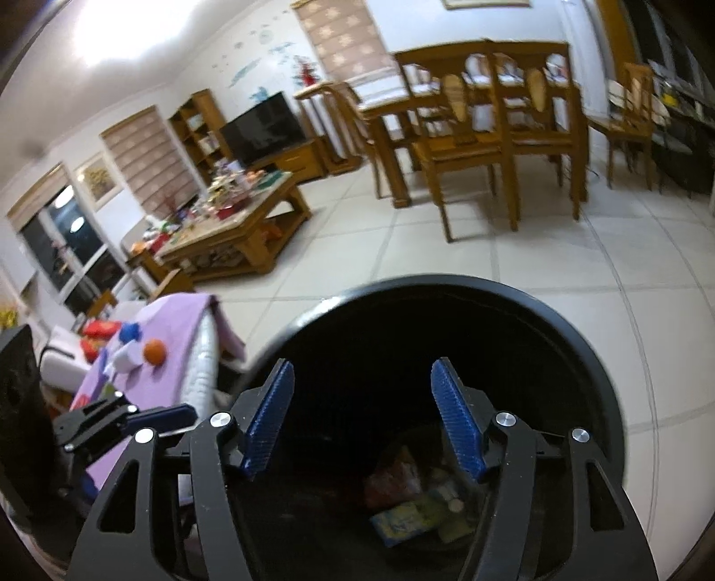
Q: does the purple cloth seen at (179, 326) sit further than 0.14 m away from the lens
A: yep
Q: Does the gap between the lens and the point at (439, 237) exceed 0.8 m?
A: yep
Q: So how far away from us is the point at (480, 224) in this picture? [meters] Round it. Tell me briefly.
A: Roughly 1.5 m.
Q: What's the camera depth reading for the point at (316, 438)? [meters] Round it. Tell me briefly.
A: 0.3 m, roughly.
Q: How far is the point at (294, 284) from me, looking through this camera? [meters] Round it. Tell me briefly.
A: Roughly 1.7 m.
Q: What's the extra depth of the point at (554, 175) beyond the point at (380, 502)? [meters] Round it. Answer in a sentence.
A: It's 1.3 m deeper.
